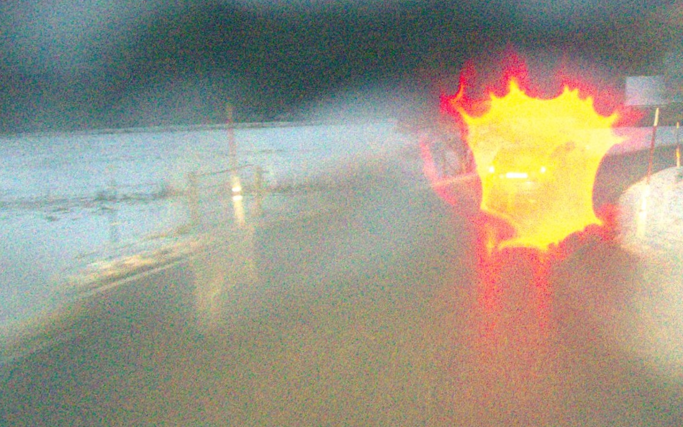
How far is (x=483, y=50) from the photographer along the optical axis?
2638 inches

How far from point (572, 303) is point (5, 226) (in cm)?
2986

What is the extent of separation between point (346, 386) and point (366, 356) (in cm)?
85

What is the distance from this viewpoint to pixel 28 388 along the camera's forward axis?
21.8ft

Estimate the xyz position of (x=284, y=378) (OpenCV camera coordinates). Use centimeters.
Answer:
(-38, 107, 700)

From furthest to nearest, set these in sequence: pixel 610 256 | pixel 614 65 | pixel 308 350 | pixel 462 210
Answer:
pixel 462 210, pixel 614 65, pixel 610 256, pixel 308 350

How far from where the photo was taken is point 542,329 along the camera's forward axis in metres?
8.73

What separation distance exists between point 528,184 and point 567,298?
535 inches

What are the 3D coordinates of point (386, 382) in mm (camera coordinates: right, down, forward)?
(299, 1060, 6672)

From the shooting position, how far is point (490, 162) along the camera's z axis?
2394 centimetres

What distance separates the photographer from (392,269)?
512 inches

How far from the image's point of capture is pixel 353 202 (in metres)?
26.9

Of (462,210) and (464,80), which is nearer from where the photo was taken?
(462,210)

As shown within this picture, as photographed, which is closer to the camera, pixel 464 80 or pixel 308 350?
pixel 308 350

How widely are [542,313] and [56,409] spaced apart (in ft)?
15.8

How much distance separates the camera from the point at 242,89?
1904cm

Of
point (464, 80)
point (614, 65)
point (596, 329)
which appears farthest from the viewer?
point (464, 80)

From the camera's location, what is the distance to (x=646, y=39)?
17.1 meters

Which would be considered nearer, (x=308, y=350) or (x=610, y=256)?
(x=308, y=350)

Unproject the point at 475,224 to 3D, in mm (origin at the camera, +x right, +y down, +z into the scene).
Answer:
(3217, 259, 23995)

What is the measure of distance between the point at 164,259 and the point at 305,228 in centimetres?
542

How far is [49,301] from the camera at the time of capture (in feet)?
35.4

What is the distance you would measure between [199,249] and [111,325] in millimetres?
6601
